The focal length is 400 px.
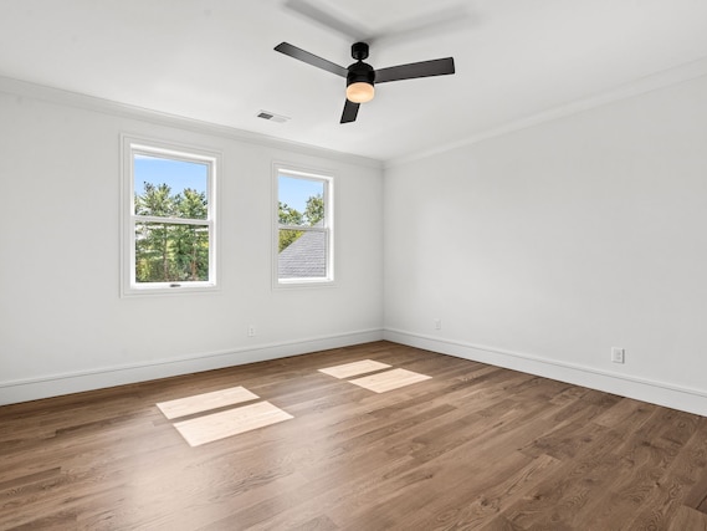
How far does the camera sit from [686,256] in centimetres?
311

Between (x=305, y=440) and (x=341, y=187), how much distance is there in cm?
362

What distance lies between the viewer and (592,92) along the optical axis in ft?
11.5

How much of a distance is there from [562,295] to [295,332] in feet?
9.99

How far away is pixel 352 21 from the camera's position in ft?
8.20

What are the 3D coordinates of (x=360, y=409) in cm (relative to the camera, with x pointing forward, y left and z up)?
(317, -6, -115)

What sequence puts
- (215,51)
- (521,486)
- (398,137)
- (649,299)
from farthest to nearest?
(398,137), (649,299), (215,51), (521,486)

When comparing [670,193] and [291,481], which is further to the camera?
[670,193]

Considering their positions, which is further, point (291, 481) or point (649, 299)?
point (649, 299)

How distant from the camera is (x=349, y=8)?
236 cm

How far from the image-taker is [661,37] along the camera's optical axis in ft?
8.80

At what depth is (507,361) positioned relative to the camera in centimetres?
434

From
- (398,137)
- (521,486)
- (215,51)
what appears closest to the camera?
(521,486)

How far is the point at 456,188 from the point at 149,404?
13.1ft

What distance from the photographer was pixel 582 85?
3.37 meters

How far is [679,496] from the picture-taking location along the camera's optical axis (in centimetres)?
200

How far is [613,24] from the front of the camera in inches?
98.8

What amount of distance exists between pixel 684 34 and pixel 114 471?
447 cm

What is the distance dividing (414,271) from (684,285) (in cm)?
293

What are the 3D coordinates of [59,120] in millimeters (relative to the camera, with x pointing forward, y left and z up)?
(3445, 2562, 1265)

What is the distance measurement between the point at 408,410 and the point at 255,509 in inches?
61.1

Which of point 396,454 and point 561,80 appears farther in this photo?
point 561,80

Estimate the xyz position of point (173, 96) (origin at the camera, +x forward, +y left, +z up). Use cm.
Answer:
(353, 160, 150)
